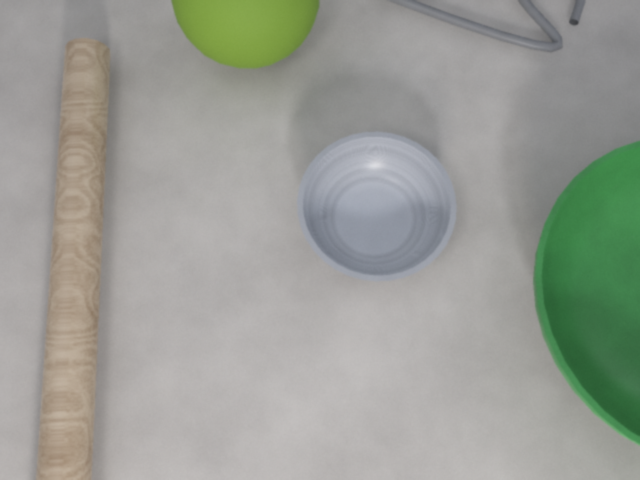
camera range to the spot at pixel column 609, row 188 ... 0.368 m
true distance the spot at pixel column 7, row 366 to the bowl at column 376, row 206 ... 0.211 m
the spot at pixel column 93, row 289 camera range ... 0.352 m
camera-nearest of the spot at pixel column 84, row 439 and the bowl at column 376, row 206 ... the spot at pixel column 84, row 439
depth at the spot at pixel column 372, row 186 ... 0.386 m
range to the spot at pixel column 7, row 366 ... 0.359 m
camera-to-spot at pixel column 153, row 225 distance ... 0.382 m
